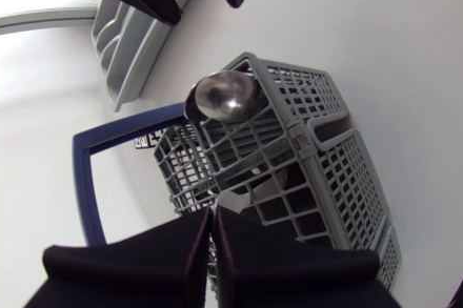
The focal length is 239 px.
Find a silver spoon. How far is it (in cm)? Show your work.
Position in the image: (221, 94)
Edges: (194, 96), (260, 96)
Apparent size = 260 - 194 = 66 px
Physical size ≈ 3.6 cm
Depth = focal length × physical size / apparent size = 239 × 3.6 / 66 = 13.0 cm
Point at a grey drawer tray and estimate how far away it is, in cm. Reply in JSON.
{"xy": [123, 33], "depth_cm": 39.0}
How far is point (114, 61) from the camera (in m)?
0.446
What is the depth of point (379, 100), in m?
0.169
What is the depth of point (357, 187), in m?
0.139
